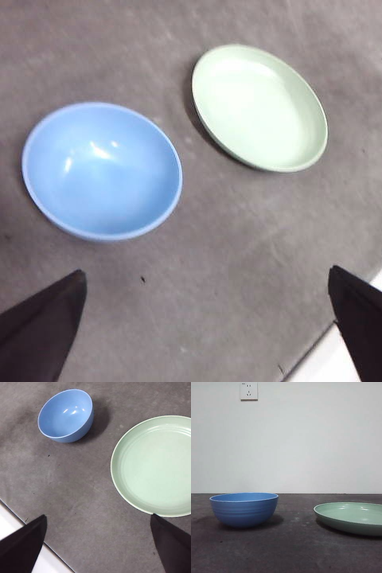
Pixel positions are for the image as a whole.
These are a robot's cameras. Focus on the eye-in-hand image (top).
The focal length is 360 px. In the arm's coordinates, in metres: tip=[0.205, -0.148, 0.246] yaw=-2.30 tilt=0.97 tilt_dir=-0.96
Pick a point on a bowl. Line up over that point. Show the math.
Bowl: at (103, 169)
Where the gripper would land: (126, 366)
Gap right in the picture ≈ -0.050 m
Gap up in the picture ≈ 0.177 m
Picture right, in the arm's axes = (cos(yaw), sin(yaw)) = (cos(-2.30), sin(-2.30)) = (-0.666, -0.746)
Picture up, in the arm's axes = (-sin(yaw), cos(yaw)) = (0.746, -0.666)
Move = gap right × picture right + gap up × picture up = -0.050 × (-0.666, -0.746) + 0.177 × (0.746, -0.666) = (0.165, -0.081) m
Target = tip + move = (0.205, -0.148) + (0.165, -0.081) = (0.370, -0.229) m
Distance to move = √(0.165² + (-0.081)²) = 0.184 m
Lined up to begin with (within 0.02 m)? 0.184 ≥ 0.02, so no
